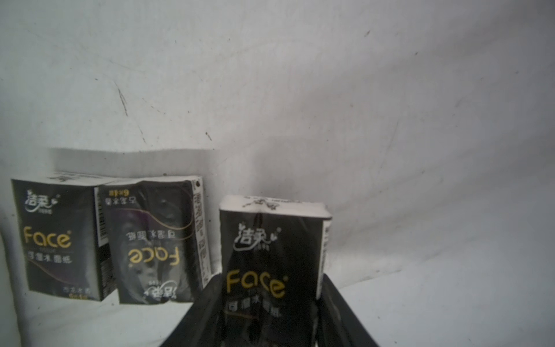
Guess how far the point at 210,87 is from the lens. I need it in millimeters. 103 mm
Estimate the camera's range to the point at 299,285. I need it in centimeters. 7.5 cm
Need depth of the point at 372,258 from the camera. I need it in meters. 0.116 m
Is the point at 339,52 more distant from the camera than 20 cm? no
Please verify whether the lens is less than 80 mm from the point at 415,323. no
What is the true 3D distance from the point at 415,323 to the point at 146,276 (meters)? 0.161 m
